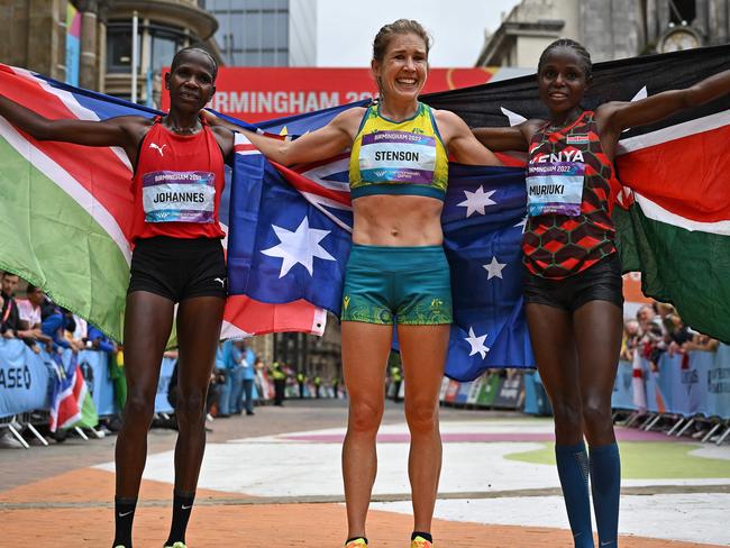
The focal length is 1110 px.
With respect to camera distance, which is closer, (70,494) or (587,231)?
(587,231)

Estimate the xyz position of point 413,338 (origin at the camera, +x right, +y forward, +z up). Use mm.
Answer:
(235, 5328, -310)

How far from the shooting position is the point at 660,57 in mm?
6199

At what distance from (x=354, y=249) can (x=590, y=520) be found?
1.70m

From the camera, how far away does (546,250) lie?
520 cm

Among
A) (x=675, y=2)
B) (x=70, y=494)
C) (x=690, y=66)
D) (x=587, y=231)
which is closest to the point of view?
(x=587, y=231)

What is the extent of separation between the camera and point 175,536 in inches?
209

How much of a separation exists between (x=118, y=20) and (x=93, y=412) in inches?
1912

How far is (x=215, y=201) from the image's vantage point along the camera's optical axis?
551 cm

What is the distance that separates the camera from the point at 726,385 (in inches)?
563

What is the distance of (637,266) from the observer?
6191 mm

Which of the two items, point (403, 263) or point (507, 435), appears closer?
point (403, 263)

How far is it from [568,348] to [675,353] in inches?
463

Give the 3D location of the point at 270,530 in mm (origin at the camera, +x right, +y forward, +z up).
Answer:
(-536, 6262, -1450)

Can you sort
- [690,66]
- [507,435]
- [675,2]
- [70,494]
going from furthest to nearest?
[675,2]
[507,435]
[70,494]
[690,66]

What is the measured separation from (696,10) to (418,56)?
171 ft

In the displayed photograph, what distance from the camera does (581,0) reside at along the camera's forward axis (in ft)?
191

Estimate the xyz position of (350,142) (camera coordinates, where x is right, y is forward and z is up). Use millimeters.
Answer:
(-73, 5727, 682)

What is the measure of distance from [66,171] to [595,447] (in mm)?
3289

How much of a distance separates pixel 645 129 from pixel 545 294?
1424mm

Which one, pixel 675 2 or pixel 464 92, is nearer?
pixel 464 92

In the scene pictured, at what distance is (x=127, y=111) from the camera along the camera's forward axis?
6.24 m

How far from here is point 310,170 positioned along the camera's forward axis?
636 cm
